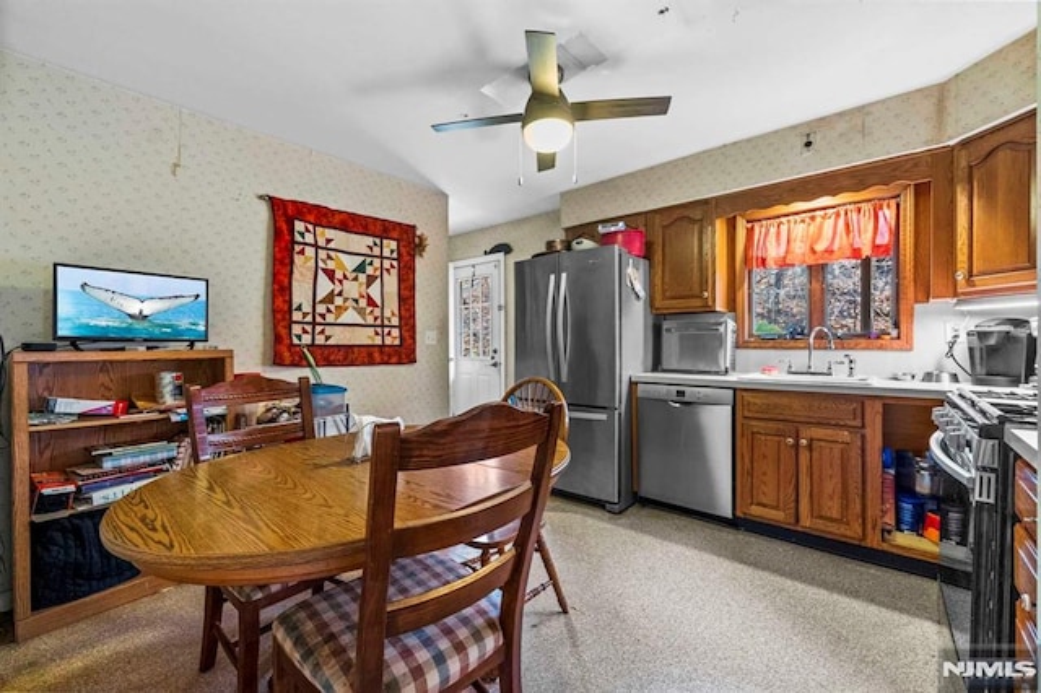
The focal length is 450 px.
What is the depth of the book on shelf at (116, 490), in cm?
194.0
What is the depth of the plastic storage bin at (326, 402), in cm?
277.1
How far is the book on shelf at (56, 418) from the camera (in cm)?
186.2
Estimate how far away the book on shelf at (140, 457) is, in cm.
206.2
